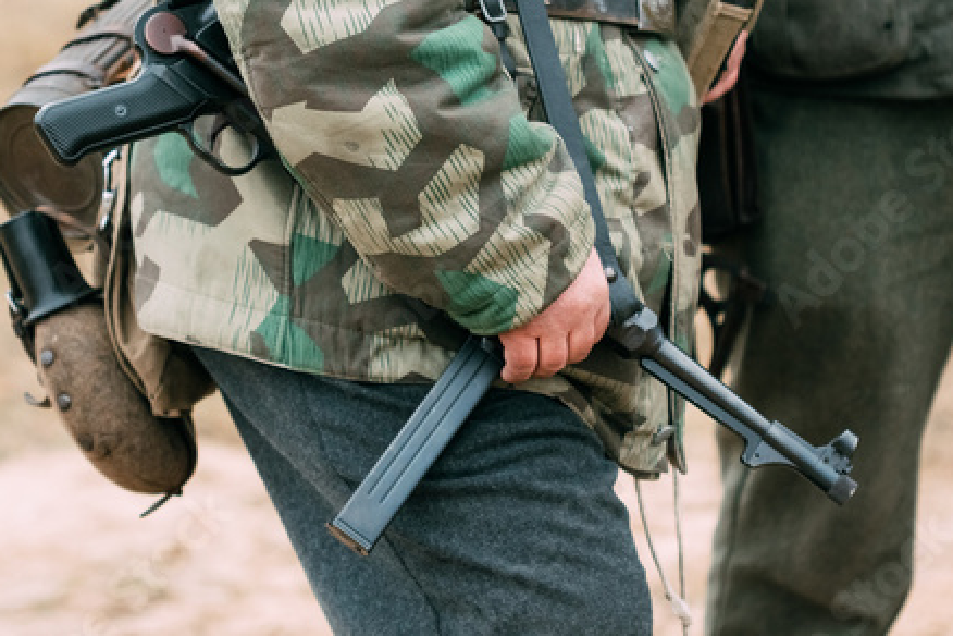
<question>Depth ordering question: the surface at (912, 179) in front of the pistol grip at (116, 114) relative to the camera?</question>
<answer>no</answer>
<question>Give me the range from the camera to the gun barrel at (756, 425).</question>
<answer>5.3 feet</answer>
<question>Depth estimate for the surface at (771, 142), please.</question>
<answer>7.0 feet</answer>
